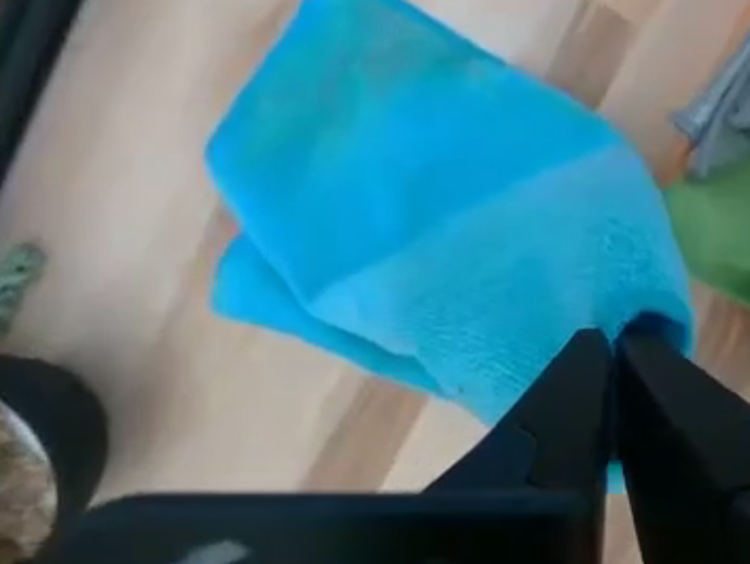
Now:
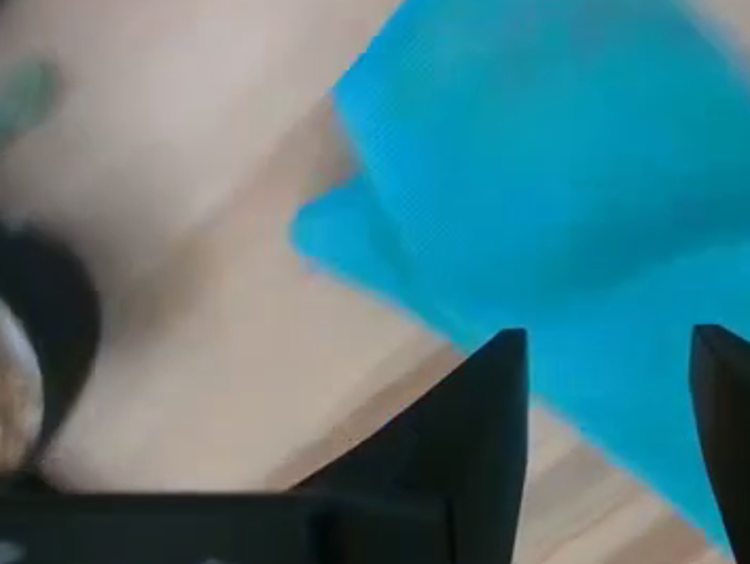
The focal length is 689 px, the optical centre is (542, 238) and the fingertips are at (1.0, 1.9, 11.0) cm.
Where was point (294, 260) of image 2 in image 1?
[235, 329]
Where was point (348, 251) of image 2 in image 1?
[259, 303]
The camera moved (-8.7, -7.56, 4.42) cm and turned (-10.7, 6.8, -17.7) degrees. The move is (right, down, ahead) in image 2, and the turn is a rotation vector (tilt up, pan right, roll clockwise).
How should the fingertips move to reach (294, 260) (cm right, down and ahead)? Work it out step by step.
In image 1: (235, 329)
Lens distortion: small
Without the rotation = (235, 329) rotated by (10.7, -6.8, 17.7) degrees = (136, 86)
Parallax in y = 86 - 260 = -174 px
Pixels from centre = 86 - 238 = -152 px
Depth = (focal length * move down - pixels from centre * move ahead) / parallax = (689 * (-7.56) - (-152) * 4.42) / (-174) = (-5208.84 - (-671.84)) / (-174) = -4537 / (-174) = 26.1 cm
Right of the camera = (x - centre x) * depth / focal length = (294 - 542) * 26.1 / 689 = -9.4 cm
Down from the camera = (y - centre y) * depth / focal length = (260 - 238) * 26.1 / 689 = 0.8 cm
From the fingertips = (right, down, depth) - fingertips = (-9.4, 0.8, 26.1) - (1.0, 1.9, 11.0) = (-10.4, -1.1, 15.1) cm
Would the fingertips close on that exact spot? no
